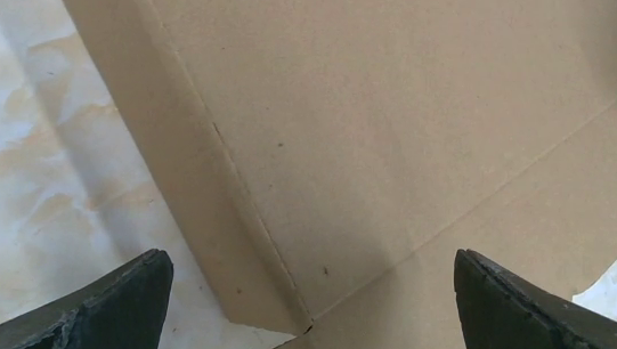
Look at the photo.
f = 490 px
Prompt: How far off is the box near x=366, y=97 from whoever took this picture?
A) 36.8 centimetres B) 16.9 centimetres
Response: B

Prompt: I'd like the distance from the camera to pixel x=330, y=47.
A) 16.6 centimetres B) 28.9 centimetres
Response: A

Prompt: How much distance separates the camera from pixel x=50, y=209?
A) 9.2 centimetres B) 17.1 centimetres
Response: B

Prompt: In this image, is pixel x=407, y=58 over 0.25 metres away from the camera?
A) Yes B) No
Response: B

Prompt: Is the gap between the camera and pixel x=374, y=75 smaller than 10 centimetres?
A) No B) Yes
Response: A

